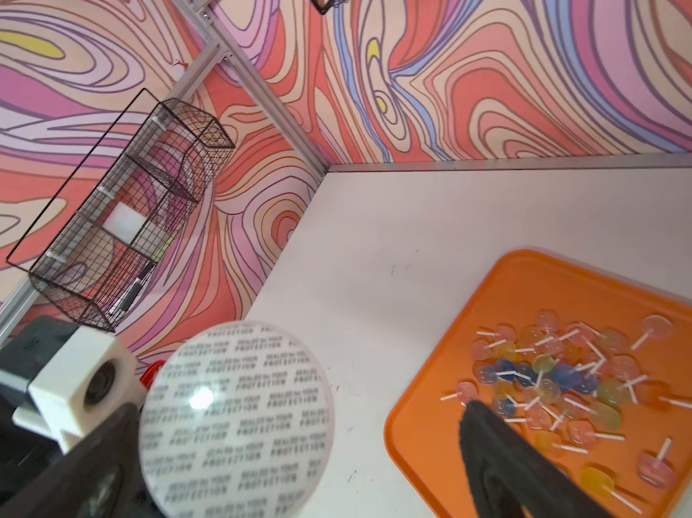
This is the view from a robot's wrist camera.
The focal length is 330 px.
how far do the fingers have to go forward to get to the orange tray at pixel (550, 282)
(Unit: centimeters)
Roughly 28.1 centimeters
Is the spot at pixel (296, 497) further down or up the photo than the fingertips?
Down
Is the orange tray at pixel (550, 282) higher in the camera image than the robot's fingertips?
Yes
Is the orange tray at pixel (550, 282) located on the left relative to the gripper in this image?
No
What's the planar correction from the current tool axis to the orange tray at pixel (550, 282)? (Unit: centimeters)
Right by 30.5 centimeters; down by 14.8 centimeters
